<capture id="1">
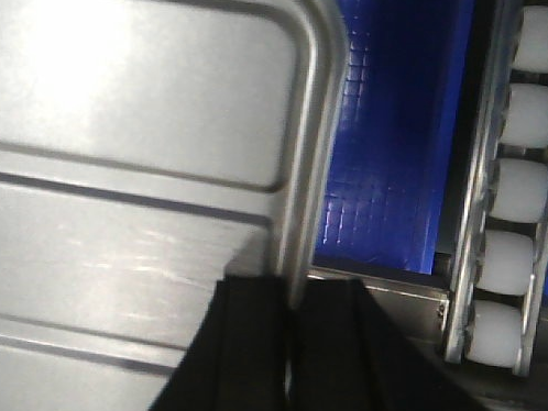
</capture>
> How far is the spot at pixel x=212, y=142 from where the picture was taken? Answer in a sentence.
The scene depth at the spot at pixel x=212, y=142 is 11.9 cm.
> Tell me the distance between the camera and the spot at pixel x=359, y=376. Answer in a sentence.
From the viewpoint of this photo, the spot at pixel x=359, y=376 is 8.6 cm away.
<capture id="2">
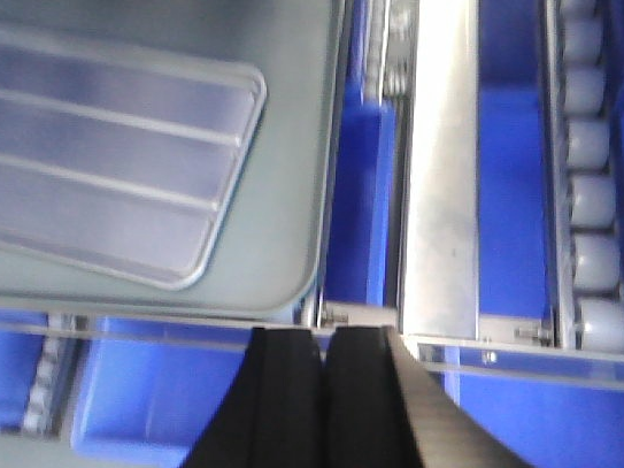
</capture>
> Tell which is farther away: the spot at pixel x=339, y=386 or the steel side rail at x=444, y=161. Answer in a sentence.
Of the spot at pixel x=339, y=386 and the steel side rail at x=444, y=161, the more remote from the camera is the steel side rail at x=444, y=161.
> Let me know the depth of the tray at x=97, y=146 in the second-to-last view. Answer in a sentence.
The depth of the tray at x=97, y=146 in the second-to-last view is 12.3 cm.
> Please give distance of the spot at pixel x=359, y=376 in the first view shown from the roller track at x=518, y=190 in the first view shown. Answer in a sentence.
Between the spot at pixel x=359, y=376 in the first view shown and the roller track at x=518, y=190 in the first view shown, the distance is 19.1 cm.
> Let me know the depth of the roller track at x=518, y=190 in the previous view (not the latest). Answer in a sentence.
The roller track at x=518, y=190 in the previous view (not the latest) is at a depth of 24.7 cm.
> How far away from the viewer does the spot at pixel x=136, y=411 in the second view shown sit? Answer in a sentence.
The spot at pixel x=136, y=411 in the second view shown sits 80.9 cm from the camera.
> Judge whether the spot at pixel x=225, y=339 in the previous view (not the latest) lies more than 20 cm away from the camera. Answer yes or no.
no
